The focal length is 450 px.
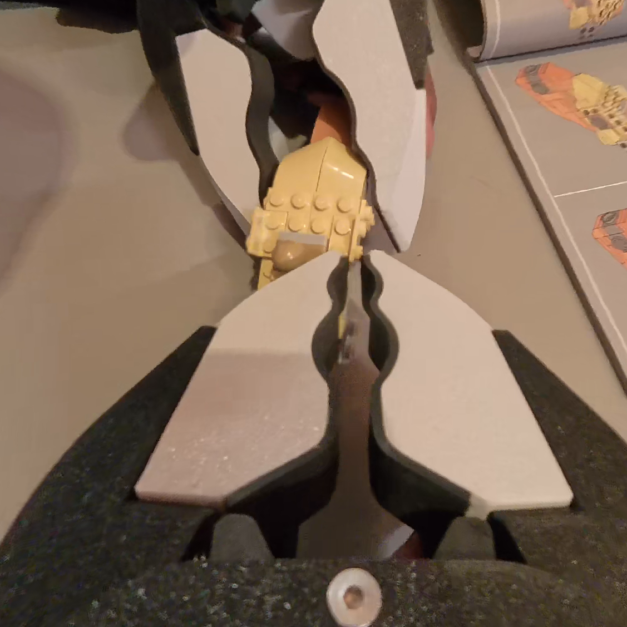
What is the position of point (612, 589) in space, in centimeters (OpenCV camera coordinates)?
(3.7, 3.3, 5.3)

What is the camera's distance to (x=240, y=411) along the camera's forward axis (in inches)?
3.10

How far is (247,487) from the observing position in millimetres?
67

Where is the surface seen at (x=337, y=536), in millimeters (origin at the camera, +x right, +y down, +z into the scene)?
(11, 78, 162)

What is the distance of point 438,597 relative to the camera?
5.1 cm

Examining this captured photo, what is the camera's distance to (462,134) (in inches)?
8.58

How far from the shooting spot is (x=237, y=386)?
0.084m

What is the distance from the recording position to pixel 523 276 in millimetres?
189

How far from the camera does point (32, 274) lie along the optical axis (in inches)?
8.16

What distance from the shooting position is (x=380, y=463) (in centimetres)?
7.3

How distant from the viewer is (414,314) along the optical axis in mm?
99

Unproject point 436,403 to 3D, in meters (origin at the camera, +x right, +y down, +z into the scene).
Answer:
(0.022, 0.016, 0.078)
